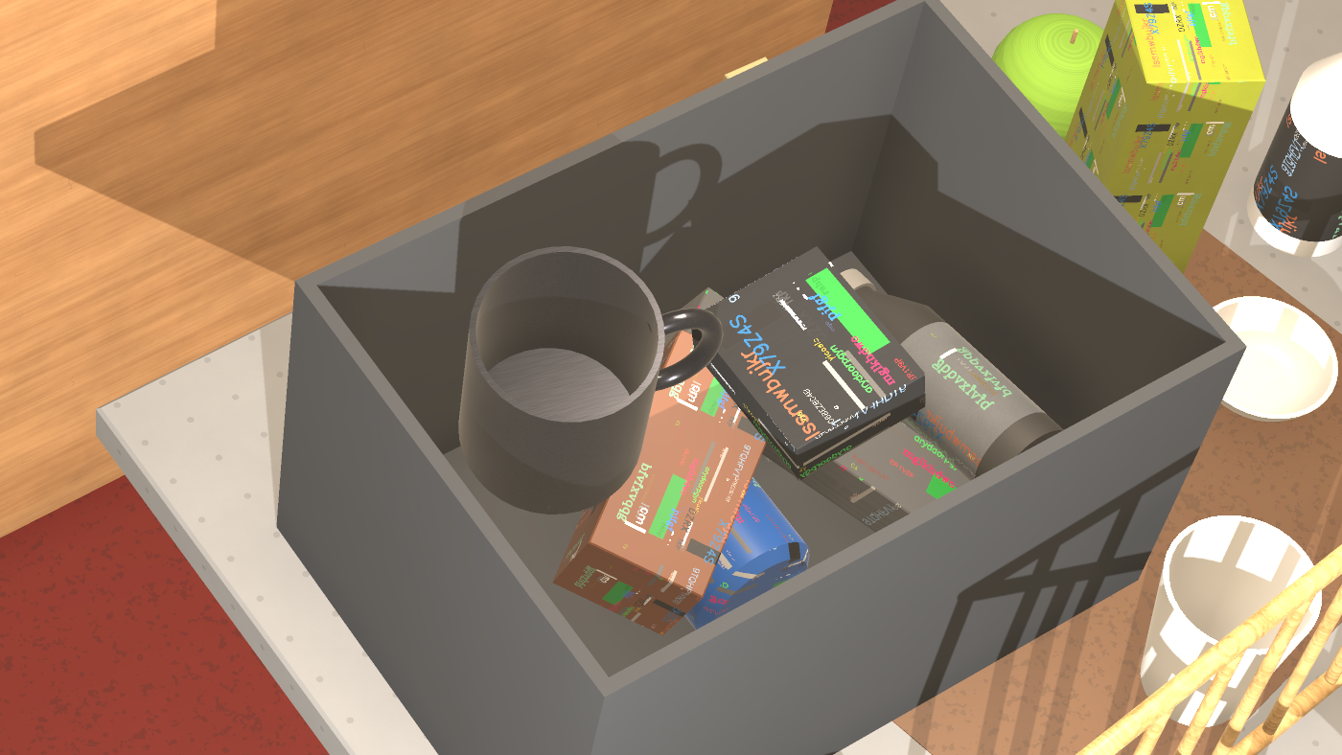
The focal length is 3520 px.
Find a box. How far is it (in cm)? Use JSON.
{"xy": [1168, 111], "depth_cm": 186.9}
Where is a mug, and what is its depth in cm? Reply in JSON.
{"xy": [566, 364], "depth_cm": 173.3}
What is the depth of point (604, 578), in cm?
173.3
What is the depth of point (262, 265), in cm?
245.9
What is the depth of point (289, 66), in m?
2.291
